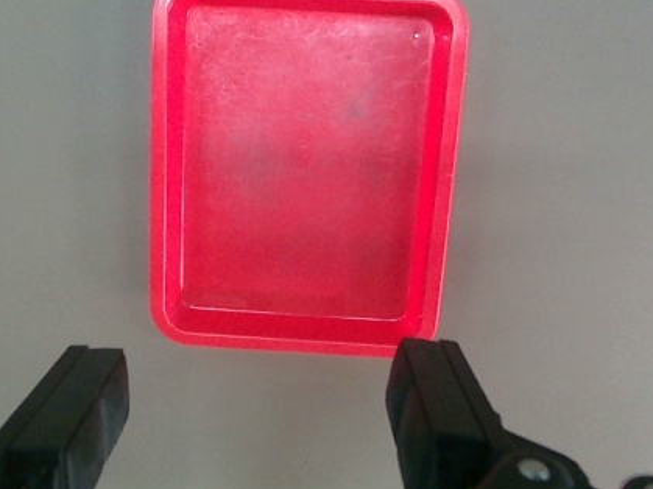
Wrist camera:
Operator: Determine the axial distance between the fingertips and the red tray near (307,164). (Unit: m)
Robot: 0.393
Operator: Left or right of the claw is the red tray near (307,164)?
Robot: right
